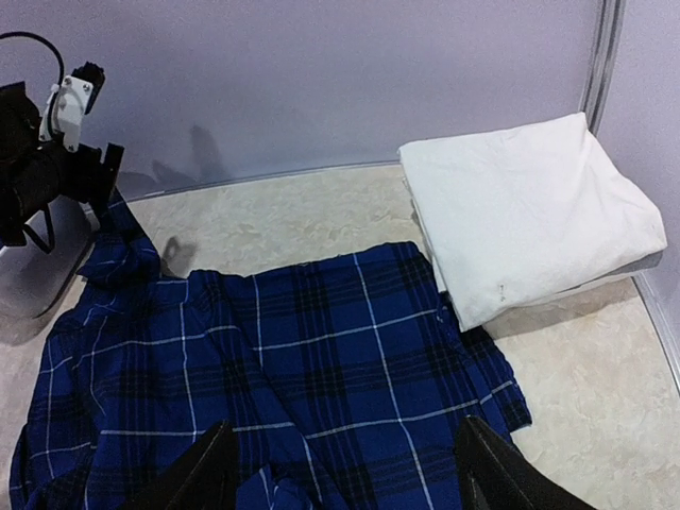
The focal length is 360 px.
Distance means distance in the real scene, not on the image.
how far between pixel 115,235 and pixel 625,426
74.5 cm.
Guess how far pixel 115,235 is from the lens.
52.8 cm.
Pixel 162,77 is how far from the camera?
46.3 cm.
Along the viewing direction, how far away is pixel 454,238?
35.3 cm.
